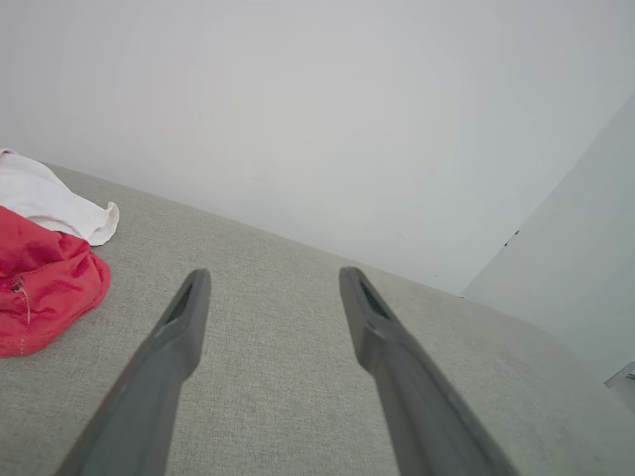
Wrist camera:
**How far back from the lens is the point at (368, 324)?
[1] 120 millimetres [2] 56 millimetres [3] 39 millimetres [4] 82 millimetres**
4

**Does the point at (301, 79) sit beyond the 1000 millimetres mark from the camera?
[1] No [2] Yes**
1

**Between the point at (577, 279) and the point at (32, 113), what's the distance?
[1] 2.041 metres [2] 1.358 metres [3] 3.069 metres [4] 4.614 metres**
2

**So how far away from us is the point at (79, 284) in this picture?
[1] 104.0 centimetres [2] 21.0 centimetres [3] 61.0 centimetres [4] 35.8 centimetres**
2

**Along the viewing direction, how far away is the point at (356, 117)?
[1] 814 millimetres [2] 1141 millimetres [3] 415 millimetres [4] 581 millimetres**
4

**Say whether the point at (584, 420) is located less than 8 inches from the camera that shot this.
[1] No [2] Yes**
1

